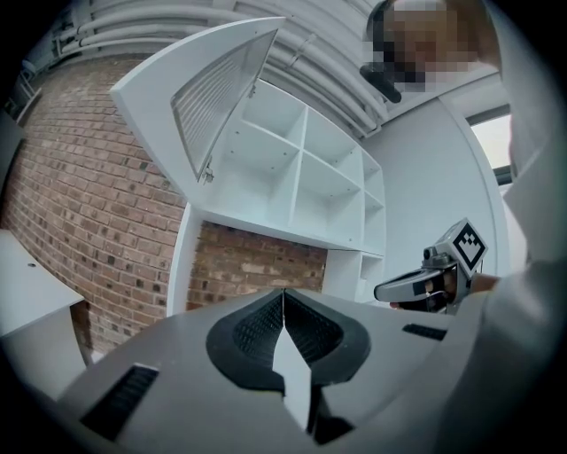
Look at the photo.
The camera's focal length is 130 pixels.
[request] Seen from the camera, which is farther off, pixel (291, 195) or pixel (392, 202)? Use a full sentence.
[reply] Out of pixel (291, 195) and pixel (392, 202), the one further from the camera is pixel (392, 202).
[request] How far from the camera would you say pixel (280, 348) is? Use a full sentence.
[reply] From the lens, pixel (280, 348) is about 0.463 m away.
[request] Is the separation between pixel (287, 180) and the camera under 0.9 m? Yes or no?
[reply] Yes.
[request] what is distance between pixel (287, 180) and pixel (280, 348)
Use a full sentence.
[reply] Pixel (287, 180) and pixel (280, 348) are 0.726 m apart.
